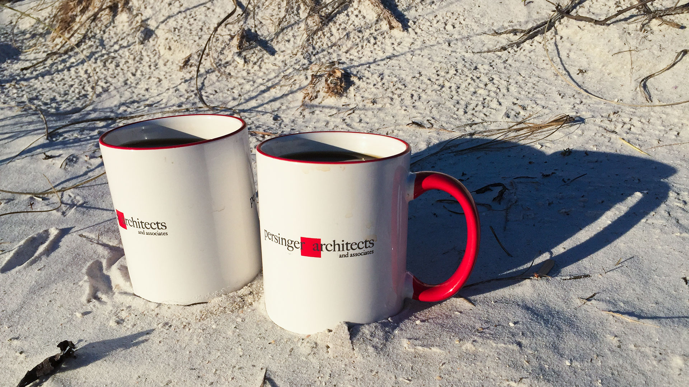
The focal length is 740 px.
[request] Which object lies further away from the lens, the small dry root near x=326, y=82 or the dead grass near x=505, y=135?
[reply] small dry root
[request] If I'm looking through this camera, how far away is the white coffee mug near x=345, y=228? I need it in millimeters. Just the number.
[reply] 347
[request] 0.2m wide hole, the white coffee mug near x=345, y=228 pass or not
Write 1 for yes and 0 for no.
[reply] 1
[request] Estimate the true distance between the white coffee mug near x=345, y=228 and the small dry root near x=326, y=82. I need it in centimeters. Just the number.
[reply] 32.9
